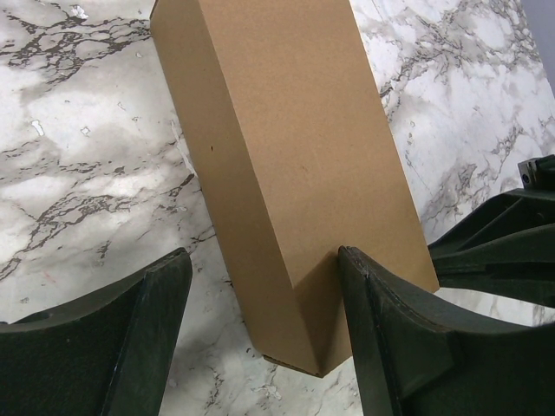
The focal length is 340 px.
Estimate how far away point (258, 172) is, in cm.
13.4
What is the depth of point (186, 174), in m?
0.171
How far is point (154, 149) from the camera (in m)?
0.164
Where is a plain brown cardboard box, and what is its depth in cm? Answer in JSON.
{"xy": [270, 81], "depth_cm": 14.4}
